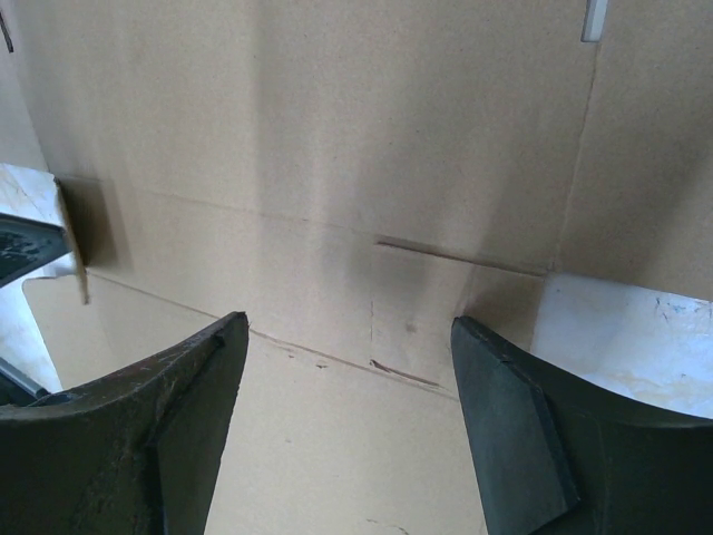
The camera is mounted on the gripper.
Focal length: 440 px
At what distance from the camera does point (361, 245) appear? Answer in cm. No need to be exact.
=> 16 centimeters, roughly.
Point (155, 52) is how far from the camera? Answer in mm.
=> I'd estimate 168 millimeters.
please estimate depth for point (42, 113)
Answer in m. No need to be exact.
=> 0.22 meters, roughly.
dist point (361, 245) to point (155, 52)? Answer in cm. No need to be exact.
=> About 11 centimeters.
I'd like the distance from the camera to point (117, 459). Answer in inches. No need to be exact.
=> Its depth is about 3 inches.
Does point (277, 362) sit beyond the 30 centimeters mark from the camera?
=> Nope
